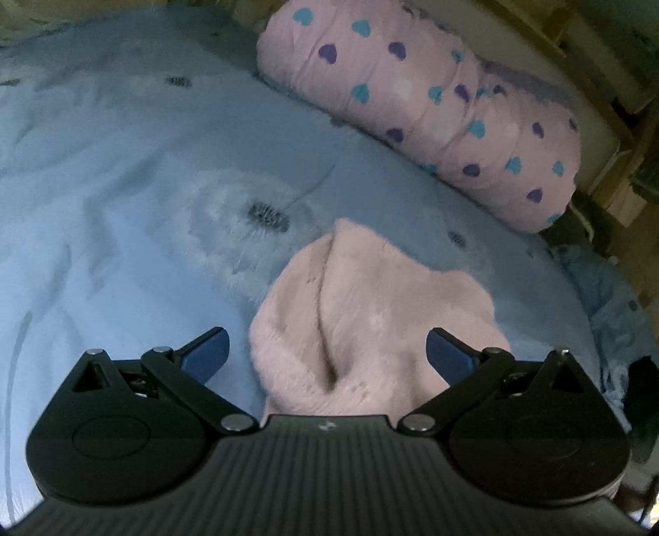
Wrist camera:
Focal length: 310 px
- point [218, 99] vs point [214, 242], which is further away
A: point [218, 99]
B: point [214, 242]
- A
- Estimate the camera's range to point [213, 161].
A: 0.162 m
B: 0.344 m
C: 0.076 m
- B
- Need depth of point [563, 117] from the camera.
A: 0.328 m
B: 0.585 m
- B
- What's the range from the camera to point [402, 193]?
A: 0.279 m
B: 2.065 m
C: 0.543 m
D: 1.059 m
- C
